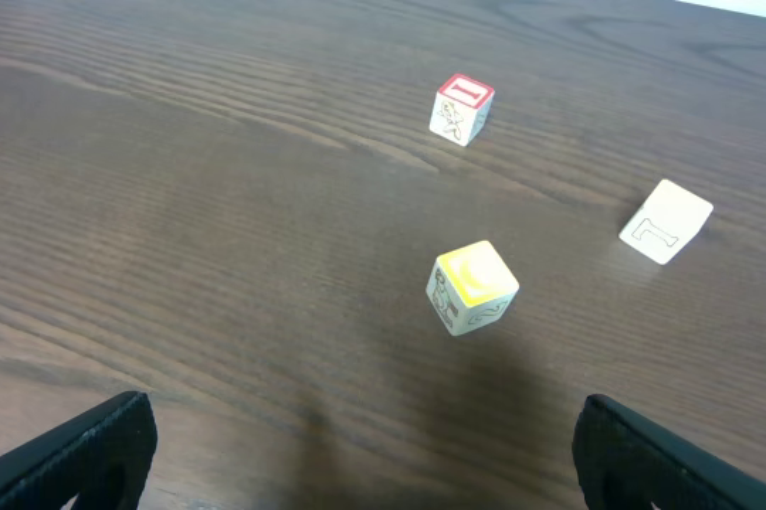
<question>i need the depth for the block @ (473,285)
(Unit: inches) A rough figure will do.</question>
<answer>8</answer>
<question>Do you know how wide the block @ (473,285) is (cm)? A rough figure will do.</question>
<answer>4</answer>
